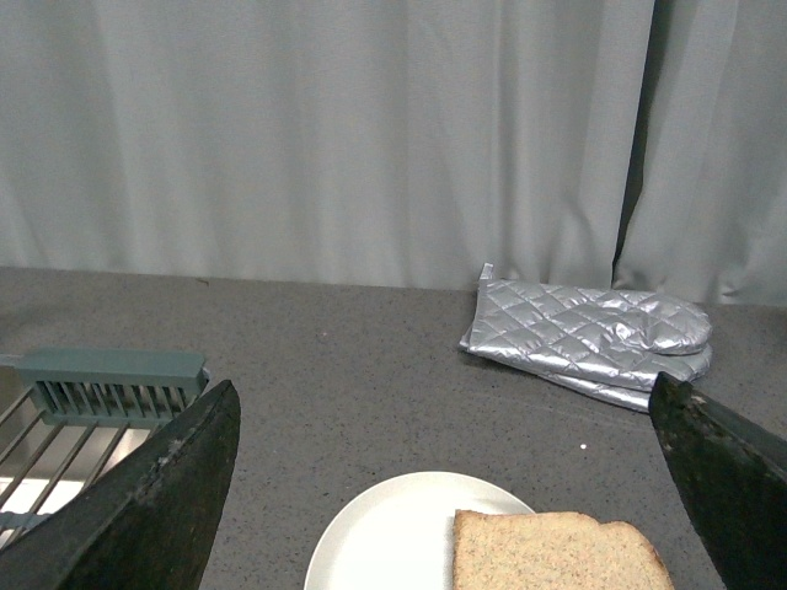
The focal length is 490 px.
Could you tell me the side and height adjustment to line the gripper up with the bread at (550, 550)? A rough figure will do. Right by 98 mm, then down by 242 mm.
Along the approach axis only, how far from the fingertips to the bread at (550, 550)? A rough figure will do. 125 mm.
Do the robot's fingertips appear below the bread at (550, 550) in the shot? No.
